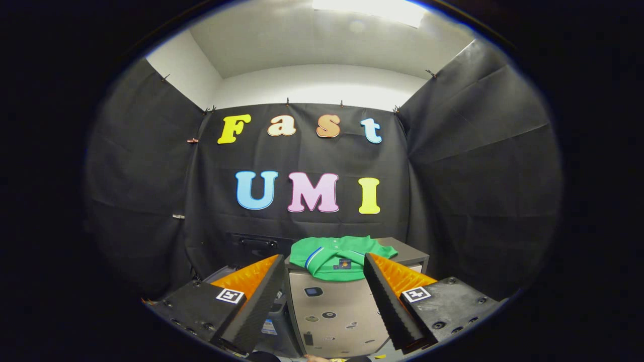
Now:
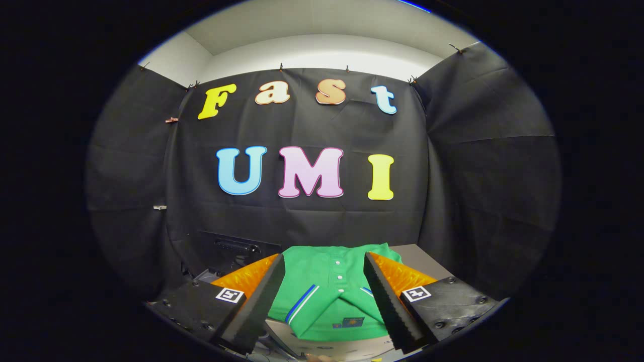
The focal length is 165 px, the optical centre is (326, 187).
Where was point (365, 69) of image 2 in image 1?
[356, 103]
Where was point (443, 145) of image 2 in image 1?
[420, 166]
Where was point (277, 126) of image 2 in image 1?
[286, 155]
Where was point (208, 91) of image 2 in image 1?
[226, 118]
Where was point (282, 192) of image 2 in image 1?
[290, 208]
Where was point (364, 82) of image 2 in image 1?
[355, 116]
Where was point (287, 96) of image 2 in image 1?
[293, 130]
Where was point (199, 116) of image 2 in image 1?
[219, 141]
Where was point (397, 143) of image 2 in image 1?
[382, 167]
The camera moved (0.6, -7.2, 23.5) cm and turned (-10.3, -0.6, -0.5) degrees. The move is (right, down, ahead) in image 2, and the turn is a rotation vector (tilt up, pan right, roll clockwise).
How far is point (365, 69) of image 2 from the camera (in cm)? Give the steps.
Same point in image 1: (356, 103)
Lens distortion: too large to triangulate
Depth by eye ≈ 95.6 cm
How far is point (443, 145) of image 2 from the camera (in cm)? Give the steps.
Same point in image 1: (420, 166)
Lens distortion: too large to triangulate
Depth by eye ≈ 76.7 cm
